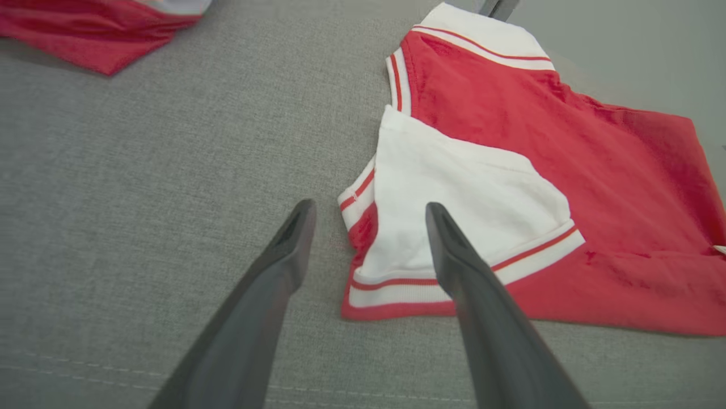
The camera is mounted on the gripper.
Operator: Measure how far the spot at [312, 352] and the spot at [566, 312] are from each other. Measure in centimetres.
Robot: 16.6 centimetres
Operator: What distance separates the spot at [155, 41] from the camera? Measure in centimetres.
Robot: 17.5 centimetres
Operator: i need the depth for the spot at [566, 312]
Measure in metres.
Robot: 0.180 metres
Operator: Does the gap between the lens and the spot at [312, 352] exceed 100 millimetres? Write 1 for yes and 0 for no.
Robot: 1
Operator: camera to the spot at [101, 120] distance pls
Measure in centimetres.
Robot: 14.6 centimetres
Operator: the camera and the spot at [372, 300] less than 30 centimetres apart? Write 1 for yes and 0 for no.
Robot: 1
